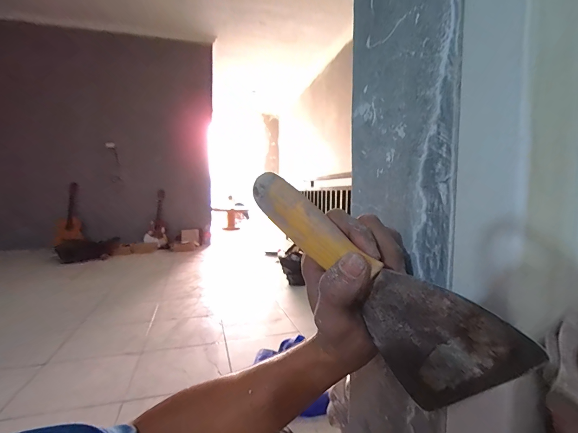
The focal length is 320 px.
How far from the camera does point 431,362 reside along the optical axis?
0.596 feet

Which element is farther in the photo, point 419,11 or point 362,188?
point 362,188

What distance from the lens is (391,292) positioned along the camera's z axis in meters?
0.184

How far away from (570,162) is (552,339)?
0.271ft

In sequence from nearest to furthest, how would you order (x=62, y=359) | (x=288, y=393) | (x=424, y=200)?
(x=424, y=200) < (x=288, y=393) < (x=62, y=359)

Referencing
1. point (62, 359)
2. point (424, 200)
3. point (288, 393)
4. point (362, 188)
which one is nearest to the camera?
point (424, 200)

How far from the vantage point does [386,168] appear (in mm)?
255

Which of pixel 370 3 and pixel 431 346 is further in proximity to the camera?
pixel 370 3

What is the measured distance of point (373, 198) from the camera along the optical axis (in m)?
0.275

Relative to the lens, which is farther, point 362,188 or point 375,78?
point 362,188

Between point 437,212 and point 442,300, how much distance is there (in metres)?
0.062

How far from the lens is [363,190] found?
29.2 cm

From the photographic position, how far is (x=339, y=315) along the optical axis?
188 mm

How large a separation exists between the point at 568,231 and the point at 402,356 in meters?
0.111

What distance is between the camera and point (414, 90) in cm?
21.9

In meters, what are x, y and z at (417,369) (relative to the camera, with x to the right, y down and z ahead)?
(0.077, 0.091, 0.192)

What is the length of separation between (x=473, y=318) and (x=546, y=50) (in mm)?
125

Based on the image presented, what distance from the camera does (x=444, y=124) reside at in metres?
0.194

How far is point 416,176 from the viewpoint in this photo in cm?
21.9

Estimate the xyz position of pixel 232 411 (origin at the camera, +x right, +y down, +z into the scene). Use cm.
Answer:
(-4.5, 15.9, 26.1)

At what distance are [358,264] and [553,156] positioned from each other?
0.338 ft

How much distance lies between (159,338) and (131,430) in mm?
1609

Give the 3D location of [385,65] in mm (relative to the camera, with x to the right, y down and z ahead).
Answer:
(75, -119, 252)
